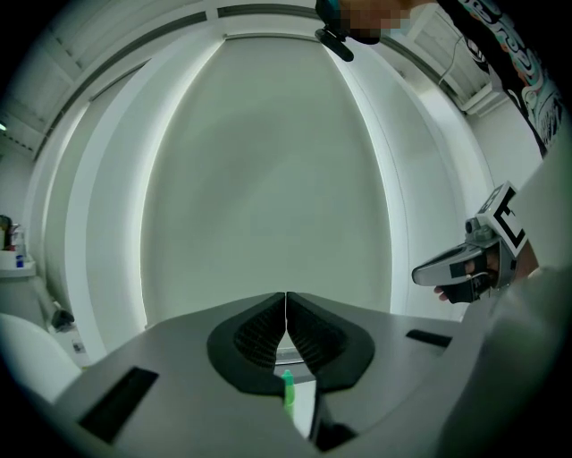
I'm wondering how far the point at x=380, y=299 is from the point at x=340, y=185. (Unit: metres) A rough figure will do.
about 0.37 m

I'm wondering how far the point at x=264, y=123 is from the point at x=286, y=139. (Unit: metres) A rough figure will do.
about 0.09 m

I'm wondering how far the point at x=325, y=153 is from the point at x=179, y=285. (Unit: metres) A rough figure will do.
about 0.56 m

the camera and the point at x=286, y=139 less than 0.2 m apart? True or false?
false

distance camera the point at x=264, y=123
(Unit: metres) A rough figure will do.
about 0.35 m

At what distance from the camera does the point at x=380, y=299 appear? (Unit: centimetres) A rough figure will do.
about 34 cm

